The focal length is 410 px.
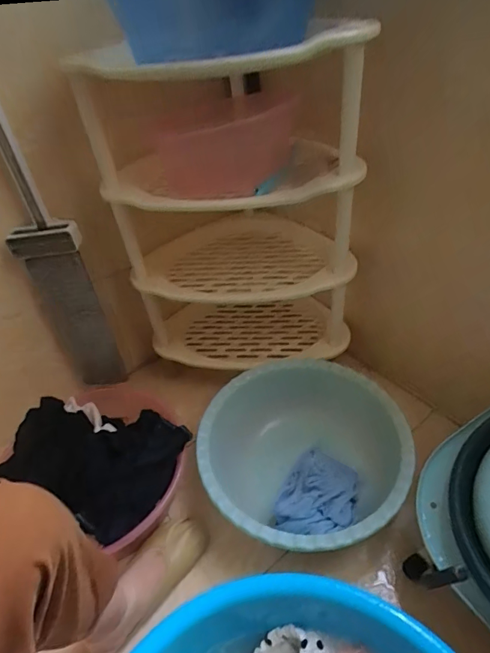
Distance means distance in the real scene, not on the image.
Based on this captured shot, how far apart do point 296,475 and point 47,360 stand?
59.0 centimetres

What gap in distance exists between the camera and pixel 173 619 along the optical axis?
0.51 metres

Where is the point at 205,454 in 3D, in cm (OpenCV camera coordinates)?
(-7.1, 22.9, 72.6)

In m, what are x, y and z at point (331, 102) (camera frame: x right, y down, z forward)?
(0.155, -0.403, 0.732)

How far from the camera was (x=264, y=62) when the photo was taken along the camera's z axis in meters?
0.55

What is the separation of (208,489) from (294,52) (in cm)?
67.8

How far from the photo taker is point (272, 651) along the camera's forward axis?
54.5 cm

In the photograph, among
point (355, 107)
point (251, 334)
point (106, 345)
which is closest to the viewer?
point (355, 107)

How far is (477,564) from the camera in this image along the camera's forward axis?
0.53m

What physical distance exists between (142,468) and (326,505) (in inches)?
12.44

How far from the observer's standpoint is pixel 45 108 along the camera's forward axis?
1.973 feet

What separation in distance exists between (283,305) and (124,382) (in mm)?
444

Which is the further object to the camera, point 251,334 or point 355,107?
point 251,334

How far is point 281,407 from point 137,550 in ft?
1.25

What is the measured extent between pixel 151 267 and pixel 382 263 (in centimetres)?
52.8

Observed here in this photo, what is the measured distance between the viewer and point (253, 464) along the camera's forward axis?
2.647 ft

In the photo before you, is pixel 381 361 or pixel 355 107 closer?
pixel 355 107

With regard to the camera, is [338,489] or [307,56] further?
[338,489]

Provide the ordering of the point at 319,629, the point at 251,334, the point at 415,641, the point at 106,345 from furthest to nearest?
the point at 251,334 → the point at 106,345 → the point at 319,629 → the point at 415,641

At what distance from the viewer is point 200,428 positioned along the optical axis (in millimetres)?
766

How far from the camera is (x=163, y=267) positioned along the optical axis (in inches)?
40.56

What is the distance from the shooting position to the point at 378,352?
970 mm

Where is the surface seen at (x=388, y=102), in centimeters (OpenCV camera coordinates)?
(22.6, -35.1, 63.8)
